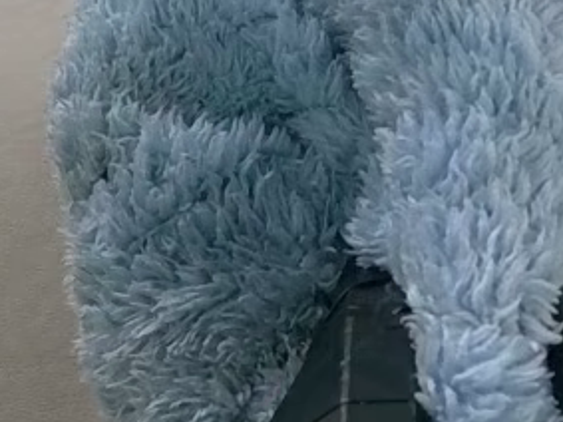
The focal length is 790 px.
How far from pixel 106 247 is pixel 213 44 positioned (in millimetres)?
25

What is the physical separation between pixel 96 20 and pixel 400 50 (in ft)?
0.13

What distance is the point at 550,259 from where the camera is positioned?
6.4 cm

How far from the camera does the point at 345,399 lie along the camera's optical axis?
0.06 m

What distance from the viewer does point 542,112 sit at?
0.07m

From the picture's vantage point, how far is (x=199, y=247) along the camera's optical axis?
8.4 cm

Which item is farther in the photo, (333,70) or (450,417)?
(333,70)

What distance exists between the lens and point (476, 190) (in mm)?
66

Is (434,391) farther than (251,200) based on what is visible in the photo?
No

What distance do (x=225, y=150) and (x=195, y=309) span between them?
0.02m

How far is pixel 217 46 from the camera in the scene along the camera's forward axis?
9.0cm

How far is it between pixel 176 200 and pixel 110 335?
1.6cm

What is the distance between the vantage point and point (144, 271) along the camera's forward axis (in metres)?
0.09

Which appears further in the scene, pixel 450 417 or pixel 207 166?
pixel 207 166

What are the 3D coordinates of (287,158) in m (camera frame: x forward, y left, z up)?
(0.086, -0.001, 0.006)

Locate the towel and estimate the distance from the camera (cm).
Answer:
(492, 64), 7.0 cm

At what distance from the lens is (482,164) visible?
6.6 centimetres

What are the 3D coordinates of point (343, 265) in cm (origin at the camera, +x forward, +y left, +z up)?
(8.3, -0.7, -0.6)
